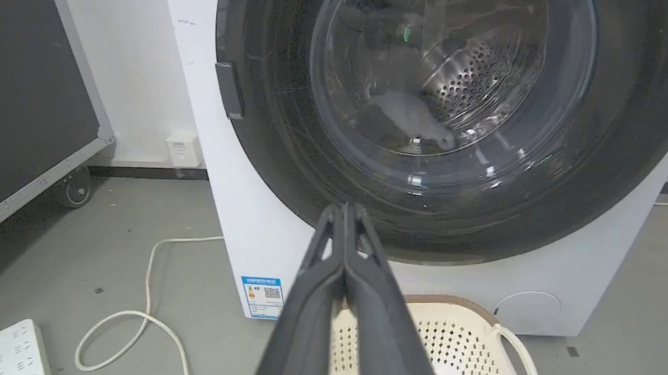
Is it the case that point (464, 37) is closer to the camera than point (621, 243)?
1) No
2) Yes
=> 2)
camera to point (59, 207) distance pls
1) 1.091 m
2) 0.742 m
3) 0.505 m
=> 1)
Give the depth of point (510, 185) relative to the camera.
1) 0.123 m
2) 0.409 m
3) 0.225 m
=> 2)
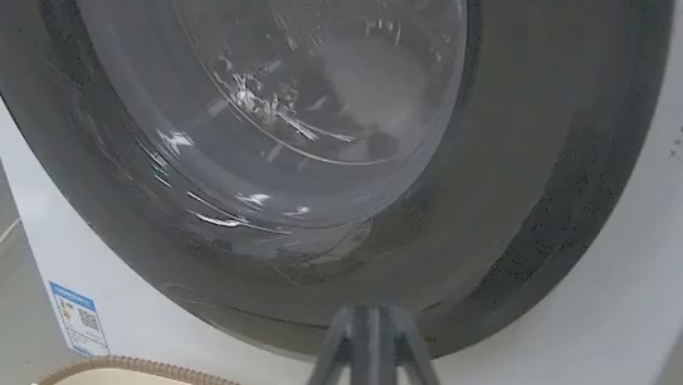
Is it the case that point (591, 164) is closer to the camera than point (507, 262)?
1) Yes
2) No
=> 1)
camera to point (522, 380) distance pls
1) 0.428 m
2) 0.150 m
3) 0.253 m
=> 1)
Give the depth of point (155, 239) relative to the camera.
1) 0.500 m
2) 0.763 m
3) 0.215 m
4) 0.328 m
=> 1)
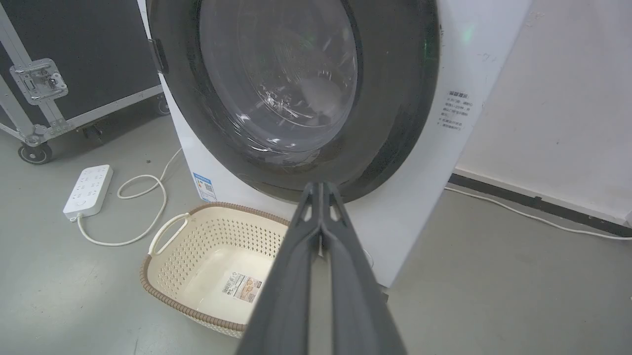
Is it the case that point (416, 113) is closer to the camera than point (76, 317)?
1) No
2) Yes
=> 2)
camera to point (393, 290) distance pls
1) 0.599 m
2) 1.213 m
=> 1)
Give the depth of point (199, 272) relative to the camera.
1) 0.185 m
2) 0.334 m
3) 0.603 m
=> 3)
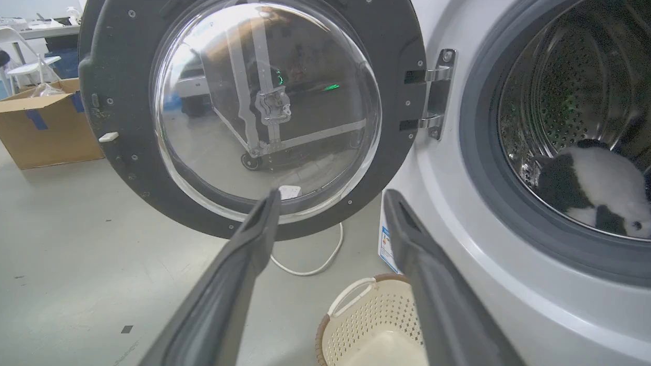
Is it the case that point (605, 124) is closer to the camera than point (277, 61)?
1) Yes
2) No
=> 2)
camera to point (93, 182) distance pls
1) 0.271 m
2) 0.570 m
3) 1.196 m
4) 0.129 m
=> 3)
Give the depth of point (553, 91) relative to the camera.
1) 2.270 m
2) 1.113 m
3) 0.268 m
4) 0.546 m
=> 4)
